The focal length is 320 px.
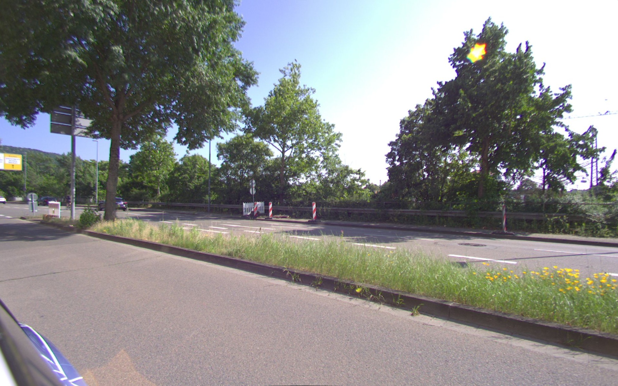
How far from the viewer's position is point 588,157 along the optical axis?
14.7m

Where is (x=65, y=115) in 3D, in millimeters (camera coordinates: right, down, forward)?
(-13577, -4237, 18260)

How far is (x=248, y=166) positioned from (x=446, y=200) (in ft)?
66.6

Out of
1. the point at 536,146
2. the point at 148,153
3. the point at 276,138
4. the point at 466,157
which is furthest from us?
the point at 148,153

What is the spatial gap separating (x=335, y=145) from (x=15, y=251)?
24.1 metres

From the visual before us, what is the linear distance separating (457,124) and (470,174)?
5376 millimetres

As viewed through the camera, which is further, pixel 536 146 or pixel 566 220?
pixel 536 146

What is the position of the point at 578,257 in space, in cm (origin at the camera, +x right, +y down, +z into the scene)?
(706, 164, 826)

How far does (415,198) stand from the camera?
18765 mm

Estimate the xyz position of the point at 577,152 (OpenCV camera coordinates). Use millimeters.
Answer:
(12626, -1753, 14856)

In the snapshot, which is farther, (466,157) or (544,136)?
(466,157)

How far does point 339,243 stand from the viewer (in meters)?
11.0

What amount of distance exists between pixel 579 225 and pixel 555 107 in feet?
17.8

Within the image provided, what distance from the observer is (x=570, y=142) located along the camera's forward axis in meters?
15.1

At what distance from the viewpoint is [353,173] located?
24074 millimetres

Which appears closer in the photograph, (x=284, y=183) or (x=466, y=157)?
(x=466, y=157)

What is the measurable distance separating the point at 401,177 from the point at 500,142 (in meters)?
5.59

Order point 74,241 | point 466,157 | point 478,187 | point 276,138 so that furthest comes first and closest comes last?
point 276,138
point 466,157
point 478,187
point 74,241

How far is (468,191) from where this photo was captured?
18.2 m

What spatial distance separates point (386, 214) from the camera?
1952 cm

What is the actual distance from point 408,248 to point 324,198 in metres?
15.6

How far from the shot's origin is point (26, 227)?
16463mm

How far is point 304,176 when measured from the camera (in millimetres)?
29407
